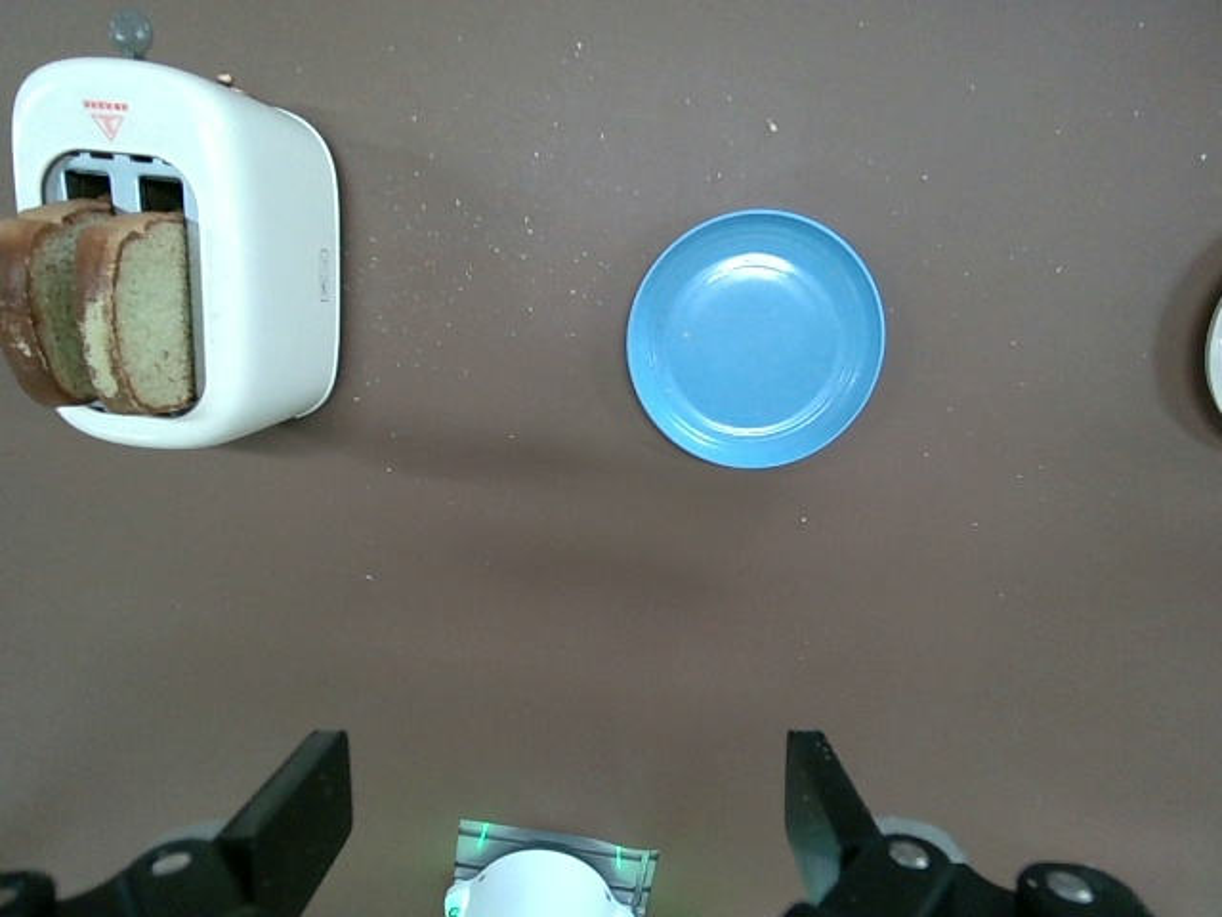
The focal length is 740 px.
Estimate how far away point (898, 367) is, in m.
0.596
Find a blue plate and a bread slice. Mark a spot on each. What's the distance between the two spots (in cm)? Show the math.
Blue plate: pixel (757, 333), depth ≈ 58.2 cm
Bread slice: pixel (134, 310), depth ≈ 38.5 cm
Offset in the image plane ≈ 36.4 cm
Depth offset = 58.2 − 38.5 = 19.7 cm
Distance = √(offset in the image plane² + depth offset²) = √(36.4² + 19.7²) = 41.4 cm
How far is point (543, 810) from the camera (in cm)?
70.9
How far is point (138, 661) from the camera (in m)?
0.676
